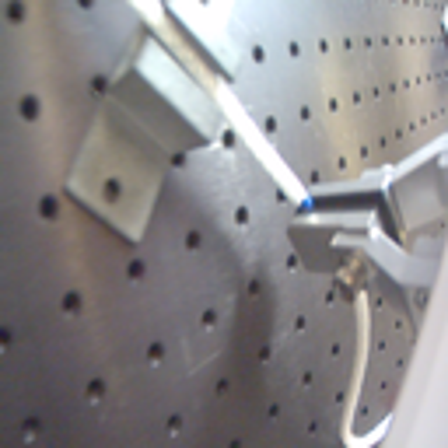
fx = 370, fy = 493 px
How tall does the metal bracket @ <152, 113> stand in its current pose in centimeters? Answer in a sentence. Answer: In this pose, the height of the metal bracket @ <152, 113> is 2.9 cm.
